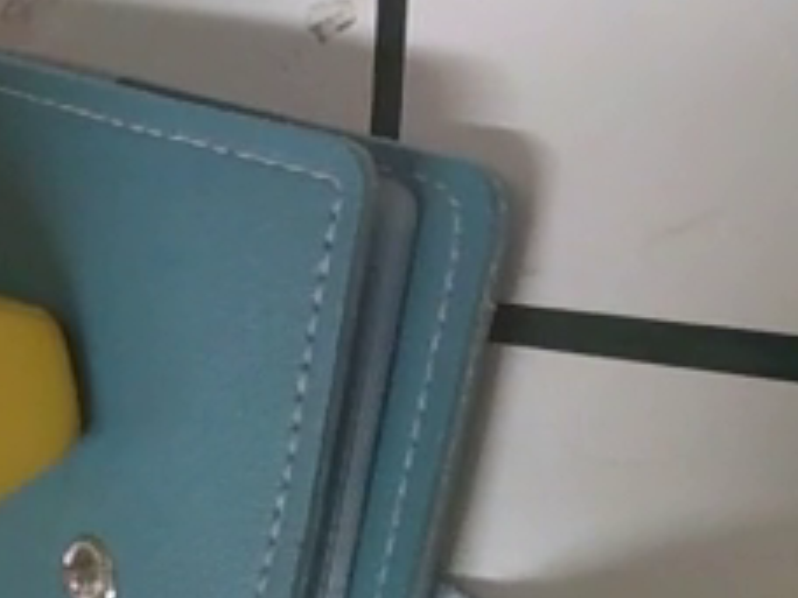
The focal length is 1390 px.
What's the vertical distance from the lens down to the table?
114 mm
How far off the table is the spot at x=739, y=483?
0 mm
